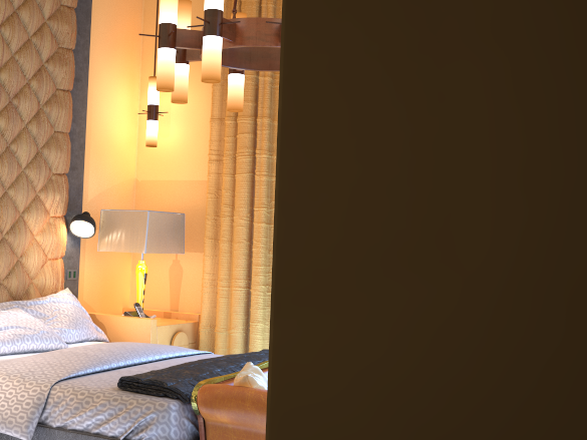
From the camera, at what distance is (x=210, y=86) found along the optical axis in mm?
6692

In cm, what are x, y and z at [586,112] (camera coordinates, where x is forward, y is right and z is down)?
(88, 28, -10)

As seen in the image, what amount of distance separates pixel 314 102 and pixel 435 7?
0.55 feet

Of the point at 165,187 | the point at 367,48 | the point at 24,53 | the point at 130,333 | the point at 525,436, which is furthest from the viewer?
the point at 165,187

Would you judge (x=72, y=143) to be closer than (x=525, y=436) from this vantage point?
No

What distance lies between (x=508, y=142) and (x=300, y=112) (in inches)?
9.3

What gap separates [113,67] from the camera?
21.9ft

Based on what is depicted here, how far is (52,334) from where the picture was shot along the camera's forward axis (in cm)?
525

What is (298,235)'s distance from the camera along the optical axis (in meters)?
1.01

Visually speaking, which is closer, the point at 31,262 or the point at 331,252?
the point at 331,252

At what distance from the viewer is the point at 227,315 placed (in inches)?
249

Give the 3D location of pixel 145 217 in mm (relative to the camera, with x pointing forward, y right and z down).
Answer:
(6072, -1016, -14)

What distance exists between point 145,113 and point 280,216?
230 inches

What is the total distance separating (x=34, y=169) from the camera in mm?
5781

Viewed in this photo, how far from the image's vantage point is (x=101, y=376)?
4.39 m

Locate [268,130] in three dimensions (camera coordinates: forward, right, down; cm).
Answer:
(624, -18, -63)

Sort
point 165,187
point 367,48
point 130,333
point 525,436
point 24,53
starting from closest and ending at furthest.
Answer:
1. point 525,436
2. point 367,48
3. point 24,53
4. point 130,333
5. point 165,187

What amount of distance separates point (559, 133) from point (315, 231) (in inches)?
10.9

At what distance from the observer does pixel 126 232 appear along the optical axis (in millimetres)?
6129

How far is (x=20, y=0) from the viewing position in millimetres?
5621

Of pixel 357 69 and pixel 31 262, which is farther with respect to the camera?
pixel 31 262

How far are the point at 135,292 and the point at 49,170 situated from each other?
4.60 feet

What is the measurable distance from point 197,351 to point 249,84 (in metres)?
1.99
